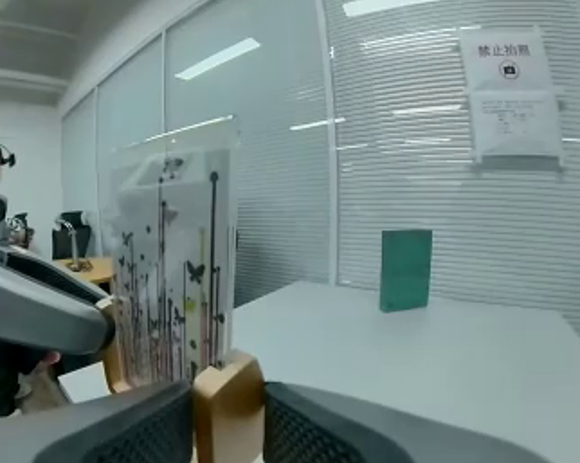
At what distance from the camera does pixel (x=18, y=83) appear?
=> 2.00 meters
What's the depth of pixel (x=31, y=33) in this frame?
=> 1.95 meters
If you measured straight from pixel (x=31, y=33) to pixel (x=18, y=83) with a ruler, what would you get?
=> 0.68 meters
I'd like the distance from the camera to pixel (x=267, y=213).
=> 1.33 meters
